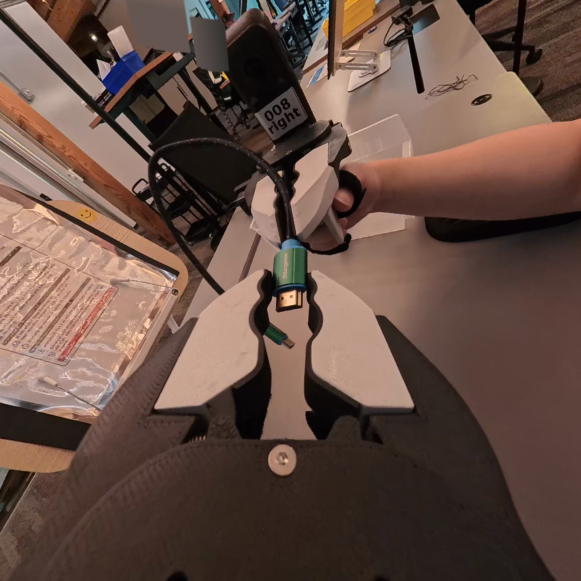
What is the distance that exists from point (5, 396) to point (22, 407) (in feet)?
0.072

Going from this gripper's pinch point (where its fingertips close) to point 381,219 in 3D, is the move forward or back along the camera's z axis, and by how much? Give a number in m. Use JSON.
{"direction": "forward", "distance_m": 0.289}

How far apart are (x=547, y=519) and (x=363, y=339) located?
26.4 cm

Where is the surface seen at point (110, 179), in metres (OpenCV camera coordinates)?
(-1.848, -1.141, 2.508)

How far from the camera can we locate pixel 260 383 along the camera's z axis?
0.072 m

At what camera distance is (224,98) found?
3972 mm

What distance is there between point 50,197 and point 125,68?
7.845 feet

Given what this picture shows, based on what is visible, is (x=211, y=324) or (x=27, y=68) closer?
(x=211, y=324)

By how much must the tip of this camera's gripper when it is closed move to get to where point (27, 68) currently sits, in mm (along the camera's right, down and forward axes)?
(-3892, -3282, 3470)

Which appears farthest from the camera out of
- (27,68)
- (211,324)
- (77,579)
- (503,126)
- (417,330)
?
(27,68)

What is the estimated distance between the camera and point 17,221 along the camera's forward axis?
0.334 metres

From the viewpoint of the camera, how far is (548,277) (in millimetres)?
280

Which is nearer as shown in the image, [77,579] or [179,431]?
[77,579]

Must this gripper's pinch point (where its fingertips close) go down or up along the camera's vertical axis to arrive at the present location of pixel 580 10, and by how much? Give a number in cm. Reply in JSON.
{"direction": "up", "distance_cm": 178.7}

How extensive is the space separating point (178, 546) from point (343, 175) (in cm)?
20.3

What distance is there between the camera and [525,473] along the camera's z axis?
0.210 metres

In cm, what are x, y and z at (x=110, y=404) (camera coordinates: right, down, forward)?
(-4.7, 3.0, 6.4)

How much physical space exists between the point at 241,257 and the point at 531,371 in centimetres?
57.9

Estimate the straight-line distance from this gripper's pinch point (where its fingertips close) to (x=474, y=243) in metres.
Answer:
0.338

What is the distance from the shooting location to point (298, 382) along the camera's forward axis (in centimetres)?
36.6

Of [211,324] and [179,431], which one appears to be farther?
[211,324]

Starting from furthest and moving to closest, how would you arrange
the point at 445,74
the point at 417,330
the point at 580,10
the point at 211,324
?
the point at 580,10 > the point at 445,74 > the point at 417,330 > the point at 211,324

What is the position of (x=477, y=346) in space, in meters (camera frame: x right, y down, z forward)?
(0.213, 0.064, 0.278)

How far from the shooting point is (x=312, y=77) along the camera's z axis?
1418mm

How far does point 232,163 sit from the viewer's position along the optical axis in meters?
1.105

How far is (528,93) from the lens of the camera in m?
0.452

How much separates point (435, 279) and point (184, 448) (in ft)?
1.236
